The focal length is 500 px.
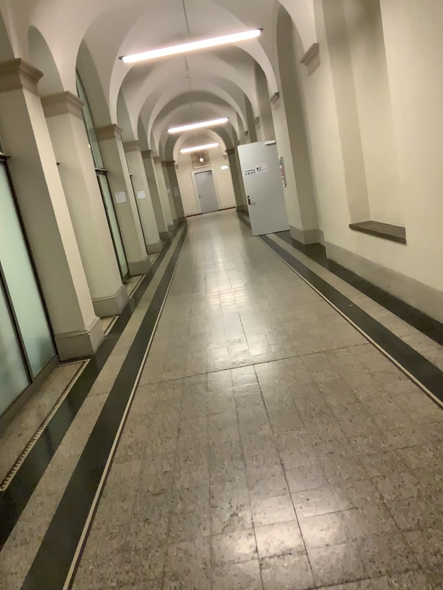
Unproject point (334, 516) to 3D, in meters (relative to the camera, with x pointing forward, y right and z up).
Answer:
(2.25, 0.50, -0.98)

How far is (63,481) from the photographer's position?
2982mm

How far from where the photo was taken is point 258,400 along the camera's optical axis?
355 centimetres

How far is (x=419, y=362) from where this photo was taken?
365 centimetres

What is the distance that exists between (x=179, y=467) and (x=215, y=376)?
127 cm

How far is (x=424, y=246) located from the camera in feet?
15.0

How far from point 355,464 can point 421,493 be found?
1.23 feet

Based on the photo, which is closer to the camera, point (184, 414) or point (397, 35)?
point (184, 414)

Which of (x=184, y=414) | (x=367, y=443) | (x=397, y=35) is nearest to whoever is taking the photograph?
(x=367, y=443)

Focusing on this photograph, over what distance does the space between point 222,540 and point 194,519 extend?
0.22 m

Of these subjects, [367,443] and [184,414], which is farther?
[184,414]

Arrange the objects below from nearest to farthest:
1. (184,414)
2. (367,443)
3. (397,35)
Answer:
(367,443)
(184,414)
(397,35)

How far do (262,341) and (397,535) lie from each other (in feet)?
9.04

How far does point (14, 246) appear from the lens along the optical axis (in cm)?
473

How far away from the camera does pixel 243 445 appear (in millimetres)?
2994

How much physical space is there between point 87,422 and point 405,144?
3459mm

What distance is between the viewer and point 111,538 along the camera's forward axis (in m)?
2.40

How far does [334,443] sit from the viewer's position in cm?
282

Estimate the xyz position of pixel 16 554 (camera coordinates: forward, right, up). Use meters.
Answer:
(2.40, -0.97, -1.23)

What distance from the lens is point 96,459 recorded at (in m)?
3.16

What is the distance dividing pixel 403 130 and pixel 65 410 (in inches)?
144

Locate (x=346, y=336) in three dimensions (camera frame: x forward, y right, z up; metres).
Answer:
(4.49, 1.11, -0.37)
